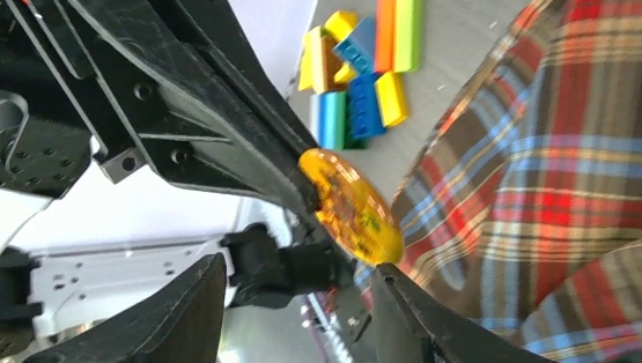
From this vantage point, how far off is the thin amber-yellow disc near (349, 206) in centimeters? Answer in a sentence.
Answer: In this image, the depth of the thin amber-yellow disc near (349, 206) is roughly 14.3cm.
From where this photo was taken, how far away is the spot at (115, 349) in centimeters? Answer in a sentence.
Answer: The range from the camera to the spot at (115, 349) is 7.3cm.
Need to know the nearer one: the spot at (165, 110) or the spot at (562, 167). Answer in a sentence.
Answer: Of the spot at (165, 110) and the spot at (562, 167), nearest the camera position is the spot at (165, 110).
How far back from the lens is the spot at (555, 194) in centimeters? Answer in a sentence.
Answer: The z-distance from the camera to the spot at (555, 194) is 28.9cm.
Give the 3D distance separating the thin amber-yellow disc near (349, 206) and the spot at (555, 194). (in centimeters) Reply in plain English.
Answer: Straight-line distance, the thin amber-yellow disc near (349, 206) to the spot at (555, 194): 19.3cm.
What distance separates the spot at (124, 315) from the camera in centimeters? Answer in a sentence.
Answer: Seen from the camera, the spot at (124, 315) lies at a depth of 9.1cm.
Depth estimate for the spot at (550, 4), please. (in centimeters) Answer in a sentence.
Answer: The z-distance from the camera to the spot at (550, 4) is 35.8cm.
Find the real distance, not the image one, between the spot at (589, 163) and the spot at (550, 4). (in centimeters) Answer in a sentence.
Answer: A string stretched from the spot at (589, 163) to the spot at (550, 4) would measure 14.0cm.
